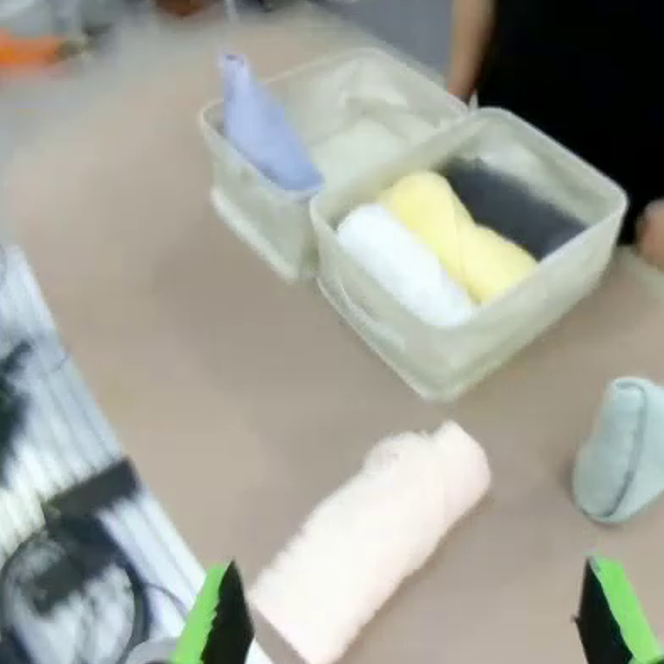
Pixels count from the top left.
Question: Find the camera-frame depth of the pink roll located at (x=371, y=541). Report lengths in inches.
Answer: 19.5

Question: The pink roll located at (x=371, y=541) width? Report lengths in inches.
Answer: 3.9

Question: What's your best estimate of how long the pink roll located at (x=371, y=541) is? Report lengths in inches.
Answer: 9.5

